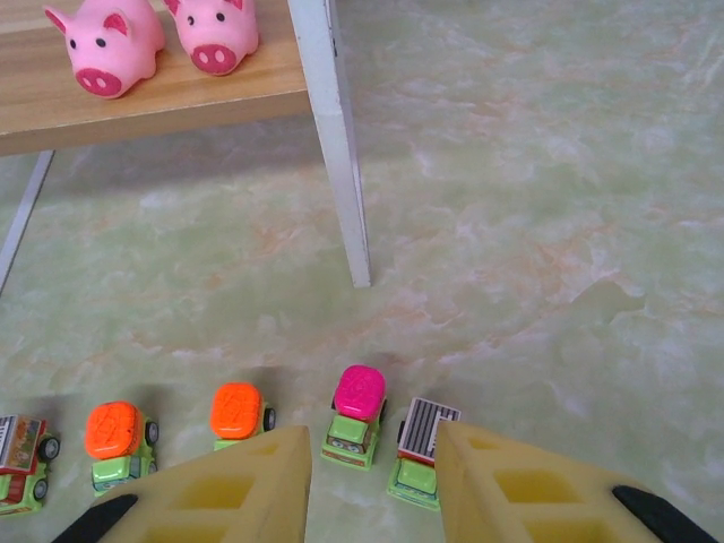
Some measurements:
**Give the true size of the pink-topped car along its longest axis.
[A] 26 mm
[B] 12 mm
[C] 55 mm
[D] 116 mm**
[C] 55 mm

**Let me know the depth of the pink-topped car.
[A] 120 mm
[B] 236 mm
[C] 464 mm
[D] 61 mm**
[B] 236 mm

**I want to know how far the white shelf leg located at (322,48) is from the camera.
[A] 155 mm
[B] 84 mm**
[A] 155 mm

